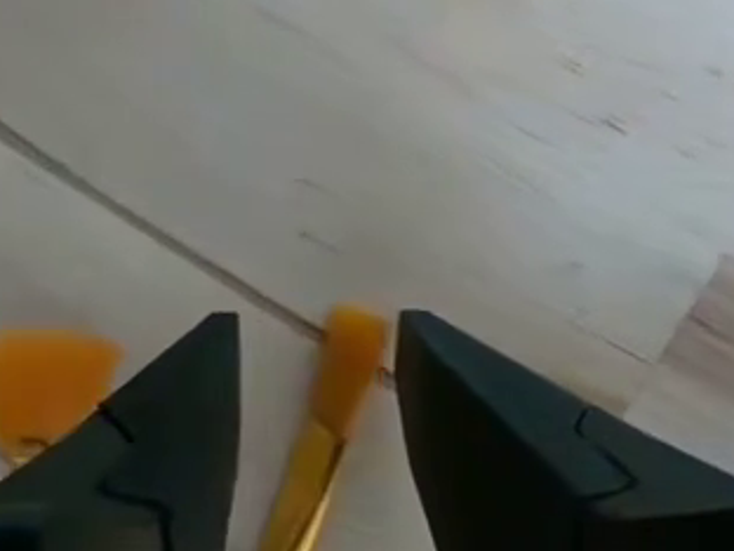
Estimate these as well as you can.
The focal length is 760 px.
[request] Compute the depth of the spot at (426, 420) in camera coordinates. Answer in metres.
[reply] 0.098
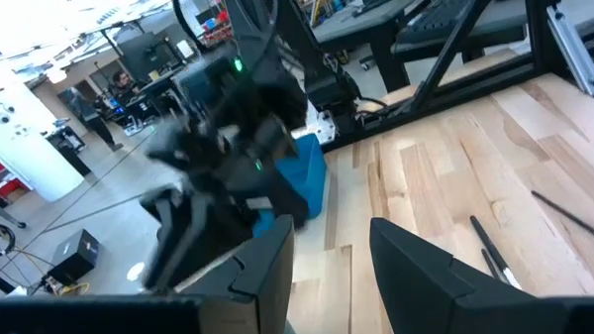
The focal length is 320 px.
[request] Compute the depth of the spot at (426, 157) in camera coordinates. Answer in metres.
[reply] 0.510
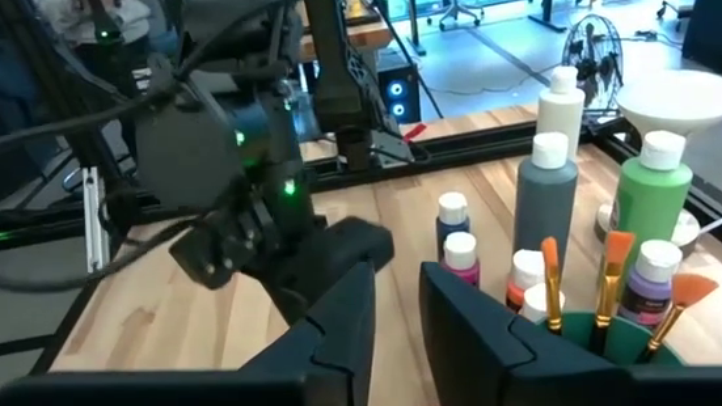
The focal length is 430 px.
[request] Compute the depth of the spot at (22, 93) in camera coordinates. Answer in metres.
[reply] 2.091
